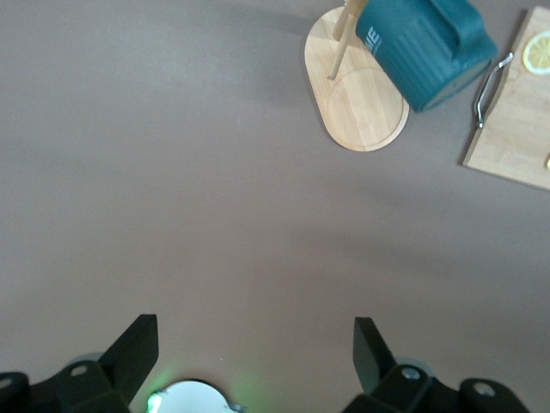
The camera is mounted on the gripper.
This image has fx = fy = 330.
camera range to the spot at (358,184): 22.4 inches
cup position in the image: (425,47)
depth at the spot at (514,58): 19.5 inches
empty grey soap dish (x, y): not in this picture
